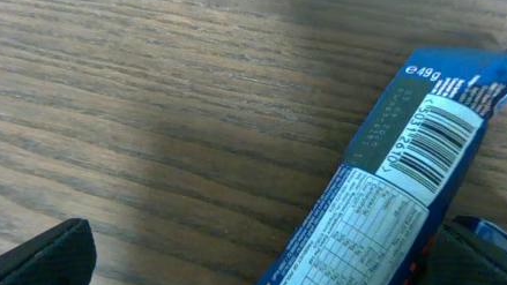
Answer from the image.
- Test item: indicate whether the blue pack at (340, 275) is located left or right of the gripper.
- Right.
